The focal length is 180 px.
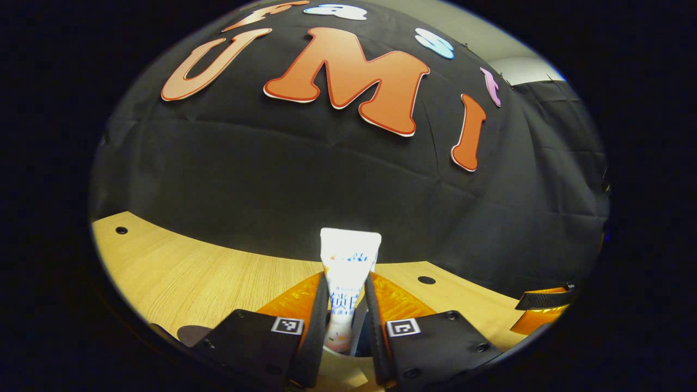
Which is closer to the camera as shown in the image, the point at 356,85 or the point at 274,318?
the point at 274,318

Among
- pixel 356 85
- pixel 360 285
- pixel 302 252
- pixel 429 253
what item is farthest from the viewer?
pixel 429 253

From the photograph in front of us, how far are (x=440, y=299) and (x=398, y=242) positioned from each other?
0.765ft

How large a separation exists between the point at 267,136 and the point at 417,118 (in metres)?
0.370

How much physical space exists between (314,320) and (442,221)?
1.827 ft

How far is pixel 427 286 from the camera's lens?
0.382 metres

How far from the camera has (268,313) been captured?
7.0cm

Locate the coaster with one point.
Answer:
(188, 333)

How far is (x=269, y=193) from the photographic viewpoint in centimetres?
34.8

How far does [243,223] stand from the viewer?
352 mm

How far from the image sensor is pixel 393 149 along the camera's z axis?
1.307 ft

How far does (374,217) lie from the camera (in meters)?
0.440

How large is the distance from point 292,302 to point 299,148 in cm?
32.3

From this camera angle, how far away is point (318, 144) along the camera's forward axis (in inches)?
13.62

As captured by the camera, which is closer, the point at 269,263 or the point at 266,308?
the point at 266,308

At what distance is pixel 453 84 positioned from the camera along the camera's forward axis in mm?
393

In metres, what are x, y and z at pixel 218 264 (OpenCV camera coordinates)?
(-0.286, 0.160, 0.278)

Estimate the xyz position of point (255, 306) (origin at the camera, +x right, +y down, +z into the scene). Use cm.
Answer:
(-15.2, 19.5, 20.2)

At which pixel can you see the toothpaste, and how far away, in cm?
(348, 261), 12.0 cm
